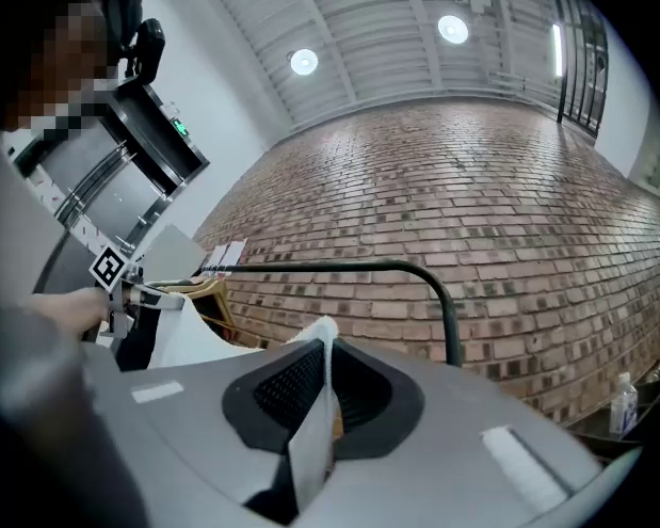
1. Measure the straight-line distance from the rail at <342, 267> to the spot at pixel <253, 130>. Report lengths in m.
about 3.994 m
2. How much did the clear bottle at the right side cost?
The photo can't show what the bottle cost.
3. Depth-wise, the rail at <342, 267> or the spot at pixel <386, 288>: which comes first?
the rail at <342, 267>
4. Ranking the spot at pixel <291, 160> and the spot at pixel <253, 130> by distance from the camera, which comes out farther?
the spot at pixel <253, 130>
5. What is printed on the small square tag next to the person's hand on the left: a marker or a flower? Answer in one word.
Marker
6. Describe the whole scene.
A wide-angle view from a gripper shows an indoor space with a large brick wall and a pale ceiling with bright lights. The grey gripper with black jaws fills the bottom of the view, holding some white material. On the left are a person with a blurred face and a door, and a dark curved metal bar stands in front of the bricks.
